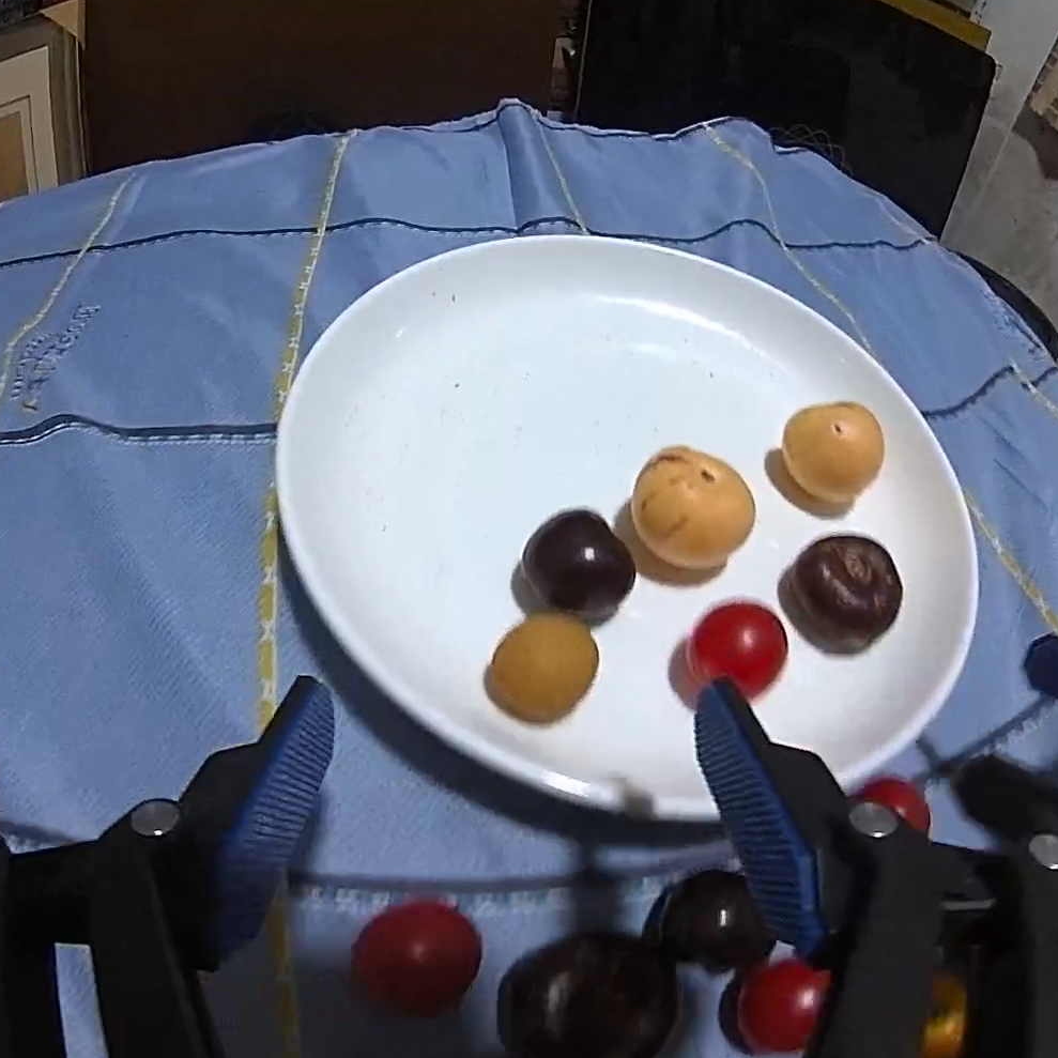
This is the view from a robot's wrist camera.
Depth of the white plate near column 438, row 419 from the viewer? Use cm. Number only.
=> 24.8
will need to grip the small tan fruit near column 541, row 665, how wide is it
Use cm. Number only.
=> 2.7
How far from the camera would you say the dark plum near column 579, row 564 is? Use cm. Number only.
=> 18.6
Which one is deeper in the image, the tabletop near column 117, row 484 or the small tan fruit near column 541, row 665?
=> tabletop
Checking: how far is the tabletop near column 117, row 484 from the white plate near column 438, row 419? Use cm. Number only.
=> 12.8
